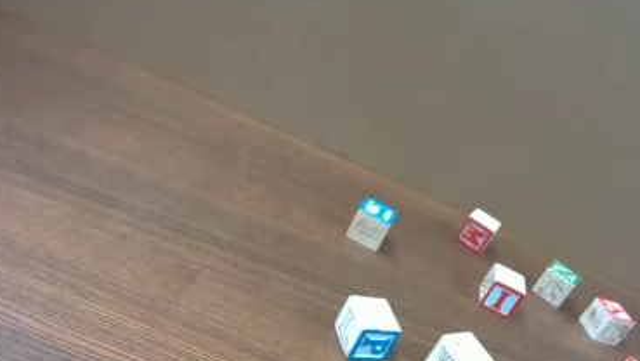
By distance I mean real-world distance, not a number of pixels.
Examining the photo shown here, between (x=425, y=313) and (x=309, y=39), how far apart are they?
0.998 feet

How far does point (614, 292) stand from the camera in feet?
1.986

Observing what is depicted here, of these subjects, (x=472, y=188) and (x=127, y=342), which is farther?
(x=472, y=188)

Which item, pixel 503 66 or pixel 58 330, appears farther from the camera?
pixel 503 66

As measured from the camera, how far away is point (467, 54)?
0.563 meters

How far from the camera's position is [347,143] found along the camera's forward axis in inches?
24.61

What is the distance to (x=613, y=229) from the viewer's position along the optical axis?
0.615m

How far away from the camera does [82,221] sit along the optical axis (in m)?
0.382

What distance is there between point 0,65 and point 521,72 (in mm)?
489

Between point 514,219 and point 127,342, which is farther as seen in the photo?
point 514,219

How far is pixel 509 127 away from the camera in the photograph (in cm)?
58.7

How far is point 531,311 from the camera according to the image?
50.2cm

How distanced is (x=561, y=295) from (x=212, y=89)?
1.375ft

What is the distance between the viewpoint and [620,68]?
1.782 ft

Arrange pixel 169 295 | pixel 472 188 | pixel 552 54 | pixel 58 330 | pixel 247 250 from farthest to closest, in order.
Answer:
pixel 472 188, pixel 552 54, pixel 247 250, pixel 169 295, pixel 58 330

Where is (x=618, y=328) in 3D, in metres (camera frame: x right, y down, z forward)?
(0.274, 0.136, 0.493)

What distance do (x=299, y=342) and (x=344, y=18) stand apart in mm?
342

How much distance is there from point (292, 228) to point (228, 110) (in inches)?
8.17

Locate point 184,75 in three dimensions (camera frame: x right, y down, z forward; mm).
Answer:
(-146, -113, 626)

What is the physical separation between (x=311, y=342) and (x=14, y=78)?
14.05 inches

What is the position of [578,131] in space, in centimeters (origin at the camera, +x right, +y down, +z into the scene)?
(27.0, -5.2, 57.5)

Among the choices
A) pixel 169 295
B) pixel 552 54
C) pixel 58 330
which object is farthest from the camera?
pixel 552 54

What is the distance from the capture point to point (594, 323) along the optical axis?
50.4 cm
